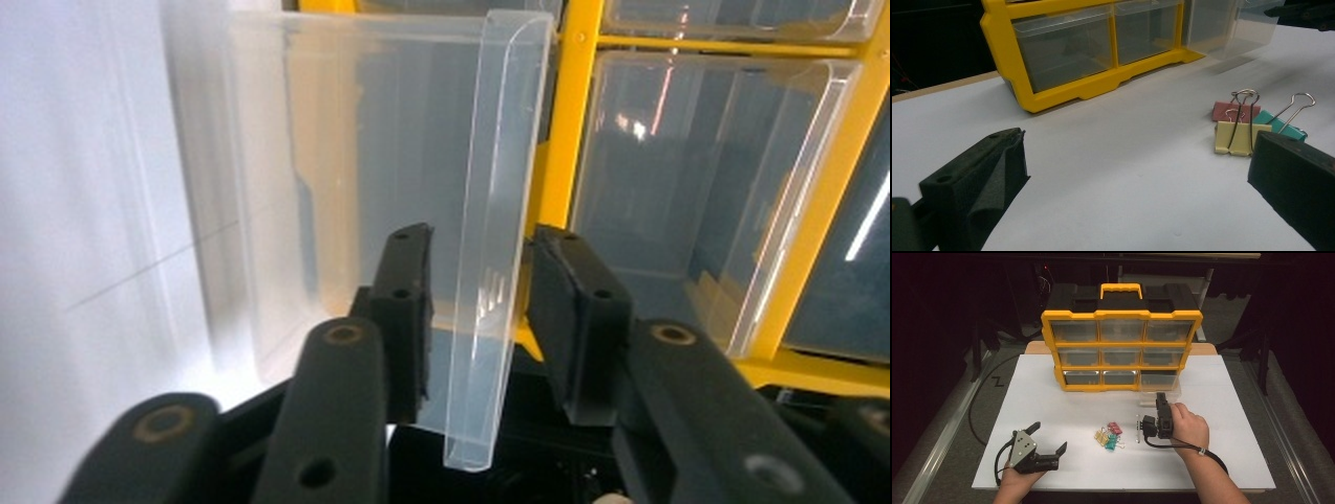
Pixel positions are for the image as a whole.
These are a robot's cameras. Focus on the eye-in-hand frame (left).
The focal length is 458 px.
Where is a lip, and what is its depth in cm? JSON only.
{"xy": [493, 261], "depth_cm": 10.0}
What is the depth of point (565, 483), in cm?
126.5
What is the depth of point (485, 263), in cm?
10.1
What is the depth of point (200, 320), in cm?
15.8
